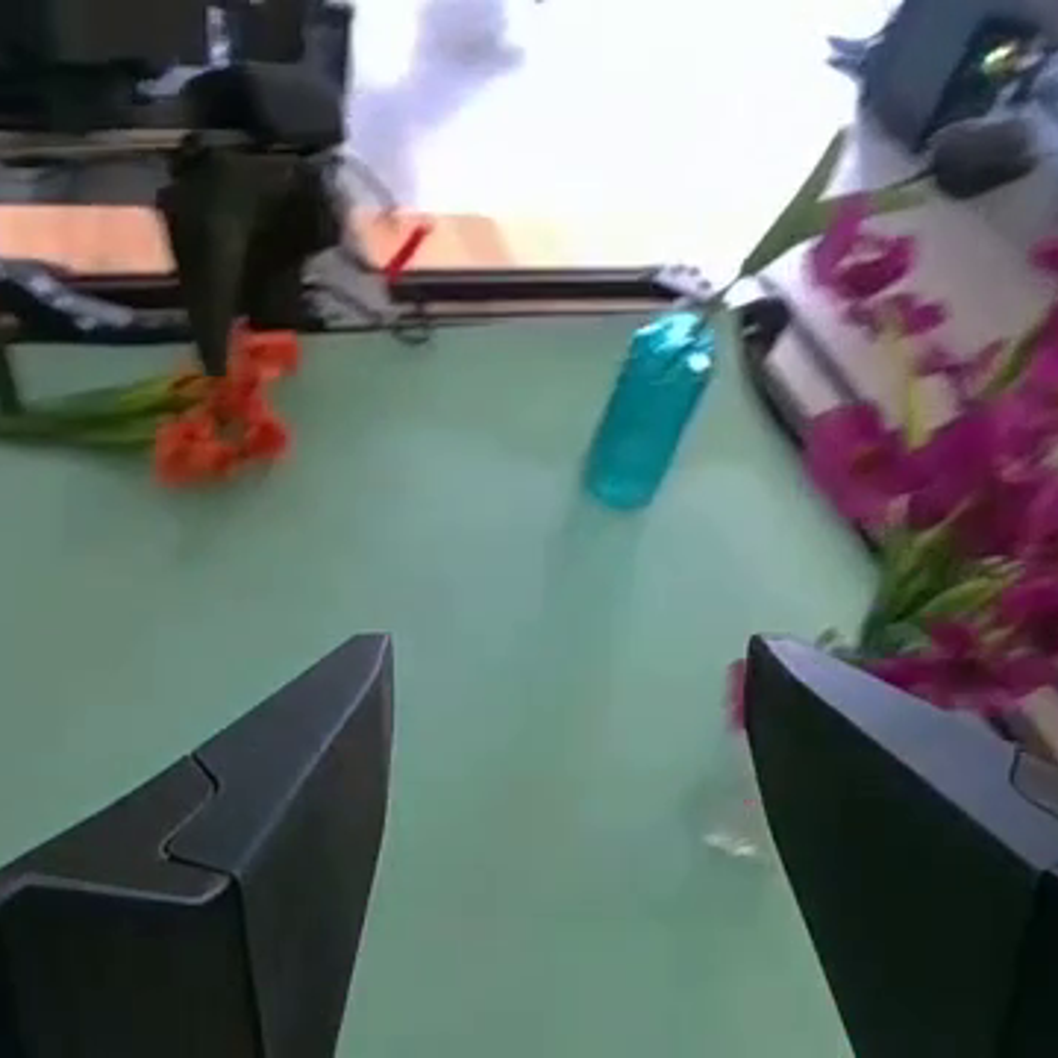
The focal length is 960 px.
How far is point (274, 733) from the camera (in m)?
0.078
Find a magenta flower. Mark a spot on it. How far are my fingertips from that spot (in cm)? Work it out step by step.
Where the fingertips would meet: at (597, 683), depth ≈ 10.9 cm
Magenta flower: at (856, 459), depth ≈ 28.6 cm
Ahead = object depth - fingertip depth = 28.6 - 10.9 = 17.7 cm
Right of the fingertips ≈ 9.5 cm
Down from the fingertips ≈ -3.6 cm
Total distance = sqrt(ahead^2 + right^2 + down^2) = sqrt(17.7^2 + 9.5^2 + (-3.6)^2) = 20.4 cm
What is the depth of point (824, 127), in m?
3.327
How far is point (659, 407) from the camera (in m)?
0.586
